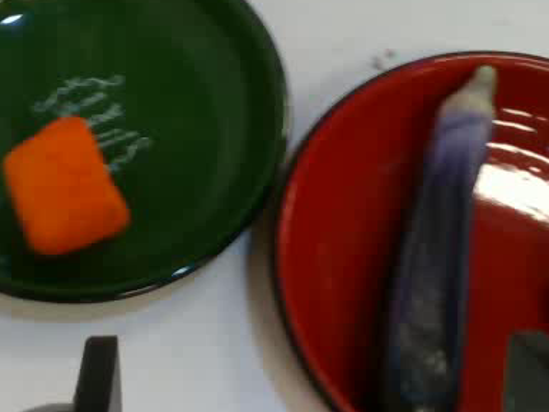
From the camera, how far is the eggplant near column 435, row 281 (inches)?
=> 16.7 inches.
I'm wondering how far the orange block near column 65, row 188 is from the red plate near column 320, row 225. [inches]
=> 5.5 inches.
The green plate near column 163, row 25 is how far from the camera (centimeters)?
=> 51.4 centimeters.
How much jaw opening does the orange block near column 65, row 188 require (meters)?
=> 0.050 meters.
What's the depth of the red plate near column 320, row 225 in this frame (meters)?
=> 0.461 meters.
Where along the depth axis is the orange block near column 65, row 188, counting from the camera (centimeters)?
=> 41.9 centimeters.
